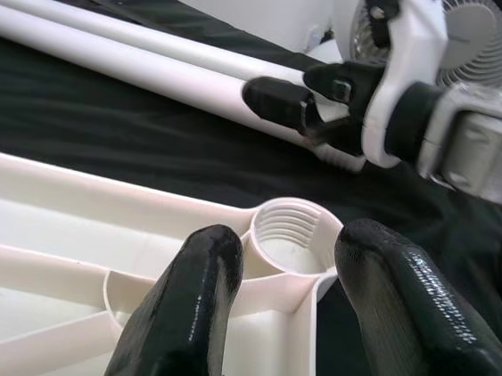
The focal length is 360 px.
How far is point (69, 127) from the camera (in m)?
0.27
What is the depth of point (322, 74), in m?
0.22
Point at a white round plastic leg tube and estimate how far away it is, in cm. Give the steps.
Location: (215, 93)
Endpoints: (132, 83), (144, 51)
Size in the image = √((144 - 132)² + (83 - 51)²) = 34 px
Actual size ≈ 2.9 cm
Depth = focal length × actual size / size in the image = 360 × 2.9 / 34 = 30.7 cm
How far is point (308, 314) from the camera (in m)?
0.17
